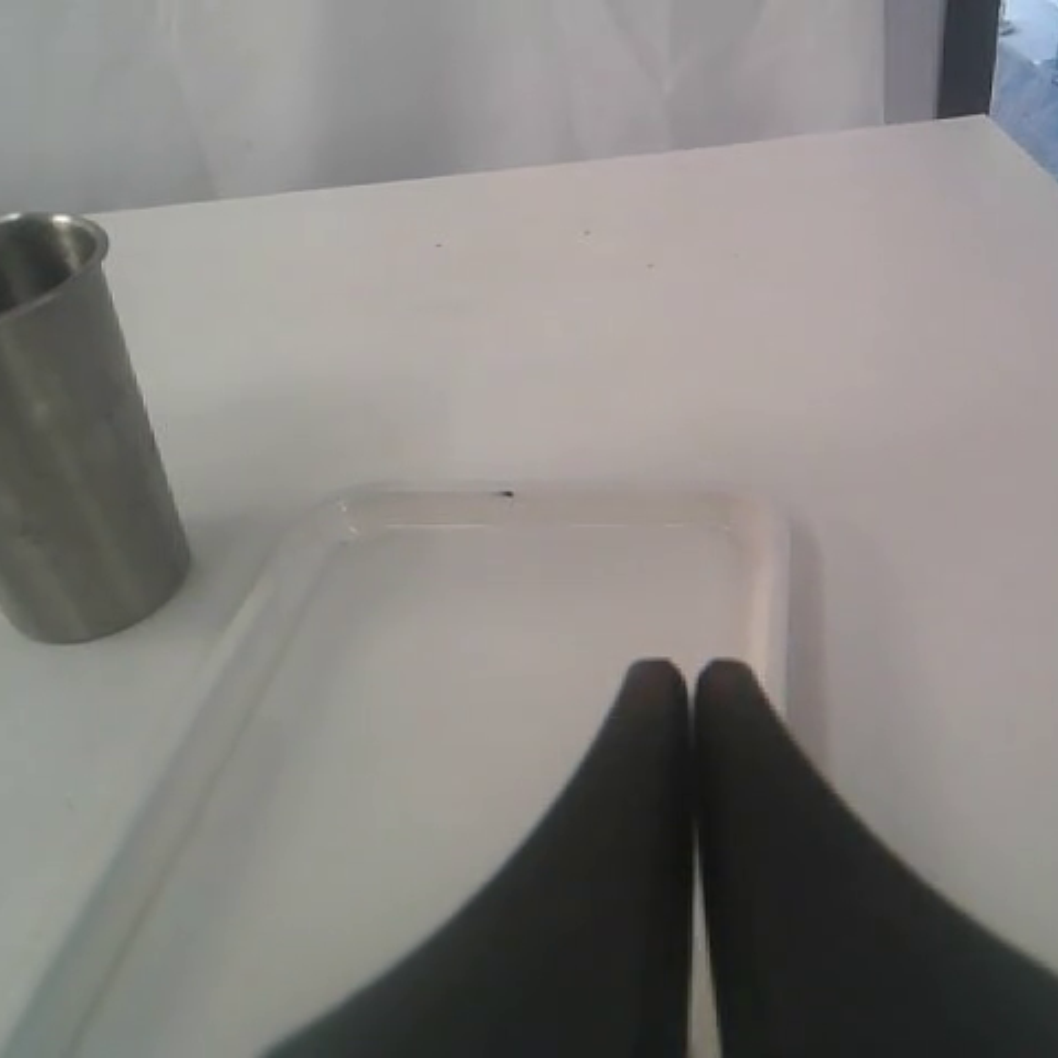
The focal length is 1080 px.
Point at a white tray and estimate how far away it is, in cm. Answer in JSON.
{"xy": [411, 682], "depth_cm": 35.4}
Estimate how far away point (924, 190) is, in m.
0.679
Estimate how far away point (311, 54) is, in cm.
73.2
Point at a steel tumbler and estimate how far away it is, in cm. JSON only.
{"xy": [73, 538], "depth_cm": 35.6}
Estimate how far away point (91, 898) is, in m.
0.290
